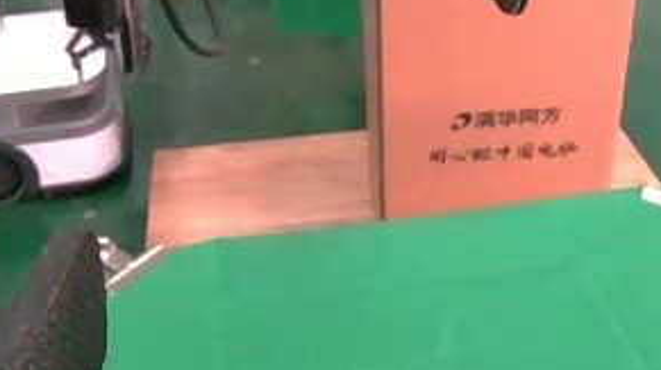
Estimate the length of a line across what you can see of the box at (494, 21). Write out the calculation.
Real size ~ 37.9 cm
Endpoints: (373, 27), (632, 16)
Size in pixels = sqrt((632 - 373)**2 + (27 - 16)**2) = 259 px
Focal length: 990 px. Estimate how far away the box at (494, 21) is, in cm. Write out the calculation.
Depth = focal length * real size / size in pixels = 990 * 37.9 / 259 = 144.9 cm
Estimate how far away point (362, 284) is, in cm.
87.4
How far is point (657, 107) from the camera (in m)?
2.213
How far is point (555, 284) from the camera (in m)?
0.866
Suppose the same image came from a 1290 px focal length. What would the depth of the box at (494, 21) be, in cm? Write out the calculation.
Depth = focal length * real size / size in pixels = 1290 * 37.9 / 259 = 188.8 cm
